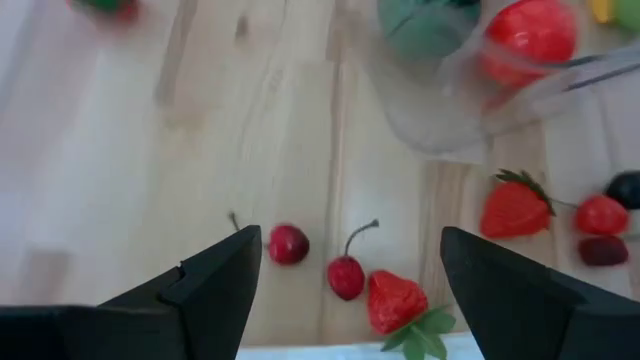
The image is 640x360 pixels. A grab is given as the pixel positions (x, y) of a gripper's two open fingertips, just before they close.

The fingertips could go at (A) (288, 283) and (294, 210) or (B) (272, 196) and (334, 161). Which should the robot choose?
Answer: A

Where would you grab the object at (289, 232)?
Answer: [[253, 263], [322, 229]]

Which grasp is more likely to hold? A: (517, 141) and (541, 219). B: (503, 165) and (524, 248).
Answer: B

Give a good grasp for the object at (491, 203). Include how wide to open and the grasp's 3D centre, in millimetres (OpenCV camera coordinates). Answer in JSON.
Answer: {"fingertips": [[469, 157], [542, 272]], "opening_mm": 79, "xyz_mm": [110, 18, 195]}

